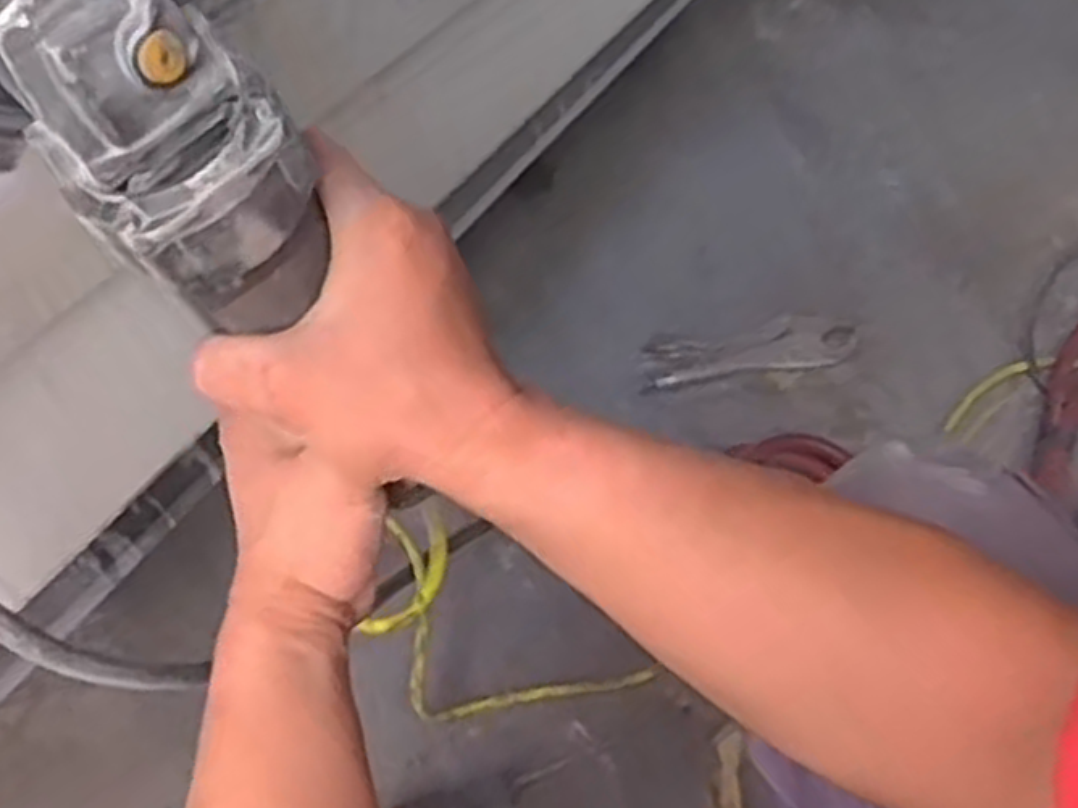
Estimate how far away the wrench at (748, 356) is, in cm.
106.0
